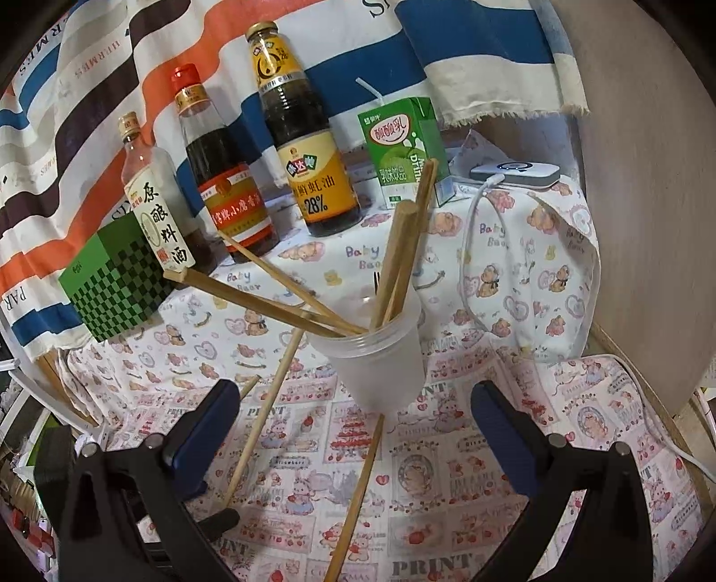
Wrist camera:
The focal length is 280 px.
Estimate the camera's range to the spot at pixel x=170, y=406. 34.0 cm
camera to the spot at pixel x=181, y=430 distance pls 6.7 cm
The spot at pixel x=528, y=281 and the spot at pixel x=468, y=130: which is further from the camera? the spot at pixel x=468, y=130
how far is the spot at pixel x=170, y=406 from the spot at pixel x=391, y=92 in real life 52.5 cm
Can you tell me whether the spot at pixel x=391, y=92 or the spot at pixel x=444, y=330 is closer to the camera? the spot at pixel x=391, y=92
is the camera less than 10 cm away from the spot at pixel x=487, y=331
Return a boolean. false
distance from the spot at pixel x=528, y=281 to the spot at pixel x=444, y=330? 11.1 cm
